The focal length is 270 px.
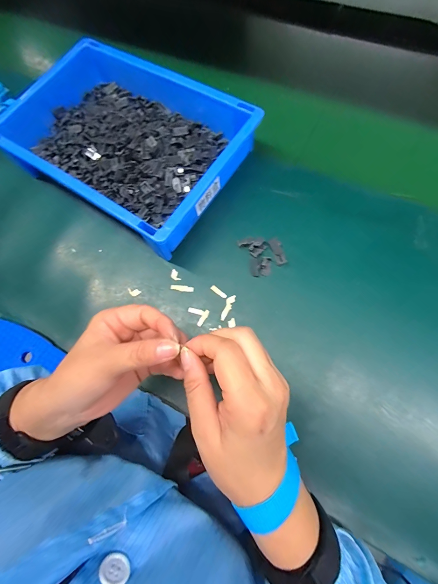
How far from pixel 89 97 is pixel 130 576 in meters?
0.579

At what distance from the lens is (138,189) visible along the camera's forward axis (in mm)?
342

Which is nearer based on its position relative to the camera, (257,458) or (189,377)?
(257,458)

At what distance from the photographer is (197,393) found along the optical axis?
0.176 meters

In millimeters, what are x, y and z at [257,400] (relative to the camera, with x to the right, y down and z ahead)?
(22, 63, 155)

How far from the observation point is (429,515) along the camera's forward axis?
10.12 inches

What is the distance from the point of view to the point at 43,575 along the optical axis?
0.145 metres

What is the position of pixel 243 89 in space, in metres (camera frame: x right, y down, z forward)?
(0.041, -0.340, 0.449)

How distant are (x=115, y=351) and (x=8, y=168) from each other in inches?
16.02

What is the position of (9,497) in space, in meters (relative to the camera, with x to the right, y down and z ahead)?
(-0.155, 0.152, 0.197)

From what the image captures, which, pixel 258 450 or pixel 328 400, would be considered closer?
pixel 258 450

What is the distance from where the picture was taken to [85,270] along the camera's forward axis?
371 mm

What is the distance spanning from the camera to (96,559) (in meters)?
0.182

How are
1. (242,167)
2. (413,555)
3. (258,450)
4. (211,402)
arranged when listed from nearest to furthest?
(258,450) < (211,402) < (413,555) < (242,167)

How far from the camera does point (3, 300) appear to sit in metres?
0.369

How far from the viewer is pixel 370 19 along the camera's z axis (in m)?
0.442

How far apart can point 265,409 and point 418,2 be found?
2.337 ft

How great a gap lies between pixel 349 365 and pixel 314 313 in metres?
0.069

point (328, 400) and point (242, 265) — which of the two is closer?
point (328, 400)

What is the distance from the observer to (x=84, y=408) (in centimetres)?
20.3

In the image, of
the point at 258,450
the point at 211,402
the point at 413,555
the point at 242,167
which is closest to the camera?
the point at 258,450

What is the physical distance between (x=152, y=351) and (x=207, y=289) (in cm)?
15.3

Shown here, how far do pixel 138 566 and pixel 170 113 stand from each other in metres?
0.500
